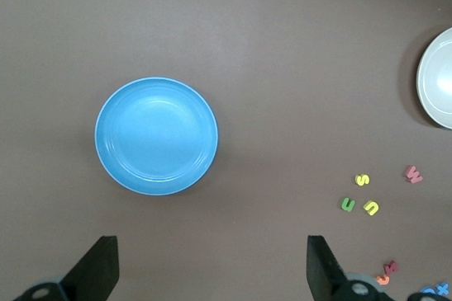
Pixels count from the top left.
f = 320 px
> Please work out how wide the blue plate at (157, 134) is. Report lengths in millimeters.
198 millimeters
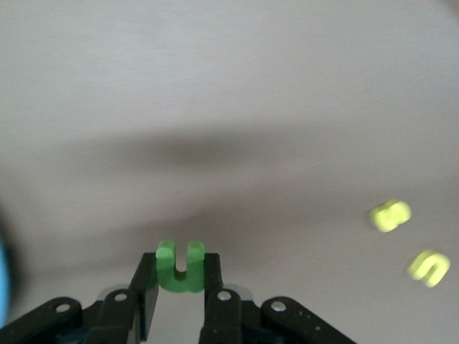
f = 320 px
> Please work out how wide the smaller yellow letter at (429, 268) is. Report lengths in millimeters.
26 millimeters
